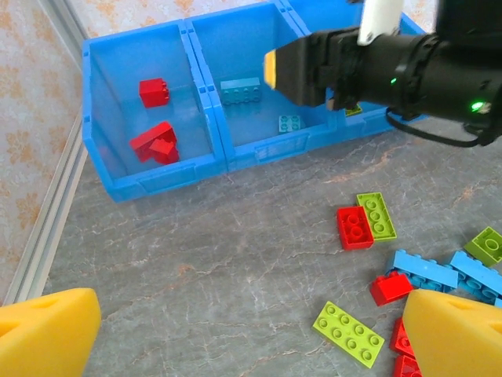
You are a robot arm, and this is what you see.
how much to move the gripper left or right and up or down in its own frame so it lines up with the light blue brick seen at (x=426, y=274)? 18.4 centimetres to the right; 14.8 centimetres down
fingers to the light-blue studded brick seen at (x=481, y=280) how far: 33.2 centimetres
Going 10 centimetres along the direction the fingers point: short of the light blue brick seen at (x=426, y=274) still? yes
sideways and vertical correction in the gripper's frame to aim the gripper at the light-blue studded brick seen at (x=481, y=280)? 23.8 centimetres to the right; 15.0 centimetres down
